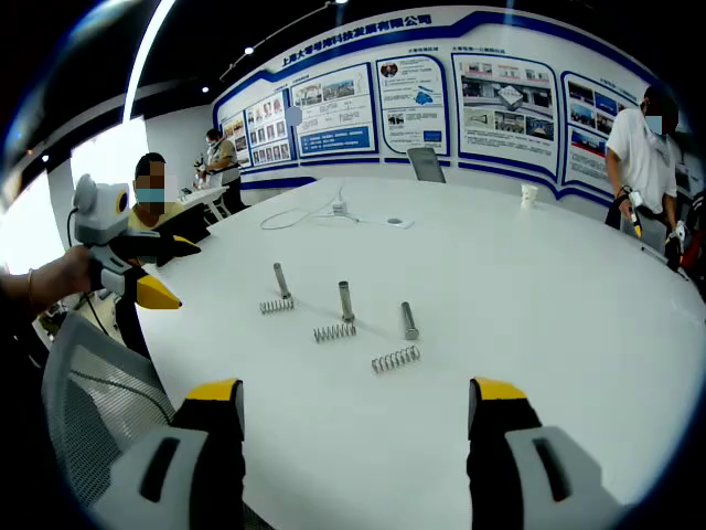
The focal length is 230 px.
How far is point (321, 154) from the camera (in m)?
2.608
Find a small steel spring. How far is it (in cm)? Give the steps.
Position in the image: (342, 330)
Endpoints: (315, 336), (354, 327)
Span in the image = sqrt((354 - 315)^2 + (336 - 327)^2) = 40 px
Real span: about 4.9 cm
Distance = focal length * real span / span in the image = 230 * 4.9 / 40 = 28.2 cm
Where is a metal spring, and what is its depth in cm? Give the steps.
Position in the image: (410, 353)
Endpoints: (373, 367), (418, 351)
Span in the image = sqrt((418 - 373)^2 + (367 - 351)^2) = 48 px
Real span: about 5.2 cm
Distance = focal length * real span / span in the image = 230 * 5.2 / 48 = 24.9 cm
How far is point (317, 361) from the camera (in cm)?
24.8
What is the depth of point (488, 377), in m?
0.202
